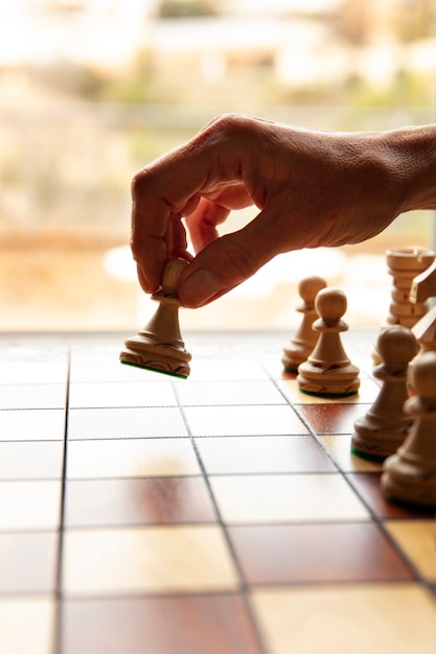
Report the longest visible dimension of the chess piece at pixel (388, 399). About 5.2 centimeters.
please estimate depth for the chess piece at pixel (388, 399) About 53.7 centimeters.
